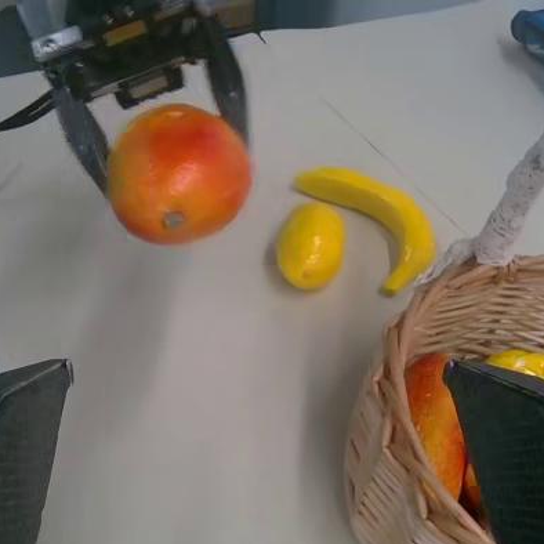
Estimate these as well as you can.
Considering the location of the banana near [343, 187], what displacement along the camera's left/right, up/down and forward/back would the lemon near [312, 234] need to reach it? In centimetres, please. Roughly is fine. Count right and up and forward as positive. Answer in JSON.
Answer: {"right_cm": 3, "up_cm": 5, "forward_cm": 6}
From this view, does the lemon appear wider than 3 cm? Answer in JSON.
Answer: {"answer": true}
